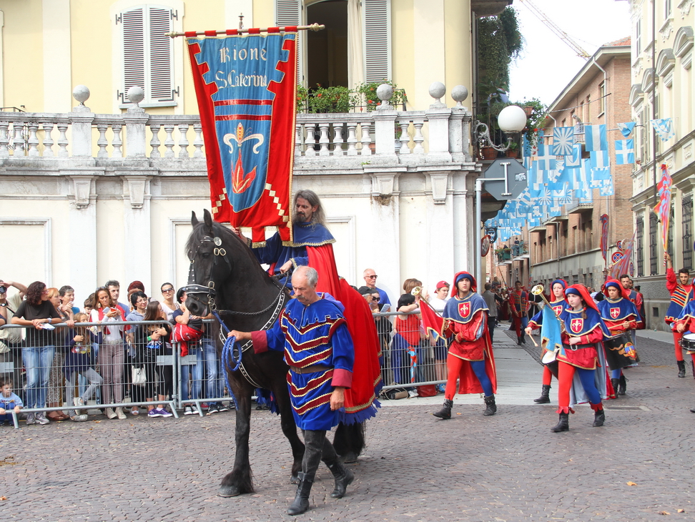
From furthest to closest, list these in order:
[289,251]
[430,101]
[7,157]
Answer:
[430,101]
[7,157]
[289,251]

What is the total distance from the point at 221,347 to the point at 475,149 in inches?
489

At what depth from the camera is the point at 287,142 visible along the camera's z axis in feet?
26.6

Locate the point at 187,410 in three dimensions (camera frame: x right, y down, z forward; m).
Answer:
(-2.19, 2.04, 10.50)

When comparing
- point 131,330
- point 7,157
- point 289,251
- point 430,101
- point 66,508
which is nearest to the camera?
point 66,508

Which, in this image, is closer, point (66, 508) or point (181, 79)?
point (66, 508)

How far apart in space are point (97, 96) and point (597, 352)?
1147 cm

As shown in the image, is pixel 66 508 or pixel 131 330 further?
pixel 131 330

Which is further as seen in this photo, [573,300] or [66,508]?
[573,300]

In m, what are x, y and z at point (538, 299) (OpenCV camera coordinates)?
(5.70, 1.14, 22.92)

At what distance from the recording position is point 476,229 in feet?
42.4

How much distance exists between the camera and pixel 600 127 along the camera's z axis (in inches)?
762

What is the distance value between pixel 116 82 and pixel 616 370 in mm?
11288

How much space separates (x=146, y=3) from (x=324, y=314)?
12451 millimetres

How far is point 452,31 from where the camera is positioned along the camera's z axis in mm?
15656

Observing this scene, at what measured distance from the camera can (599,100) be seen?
41625 mm

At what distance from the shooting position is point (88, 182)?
43.0 feet

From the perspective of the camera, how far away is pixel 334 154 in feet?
44.5

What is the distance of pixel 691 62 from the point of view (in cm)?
2609

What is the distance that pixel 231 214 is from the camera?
7848 millimetres

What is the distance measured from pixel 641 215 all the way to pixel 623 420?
25812 millimetres

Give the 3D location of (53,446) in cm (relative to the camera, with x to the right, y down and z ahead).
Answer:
(-323, 204, 844)

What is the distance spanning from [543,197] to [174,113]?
887 cm
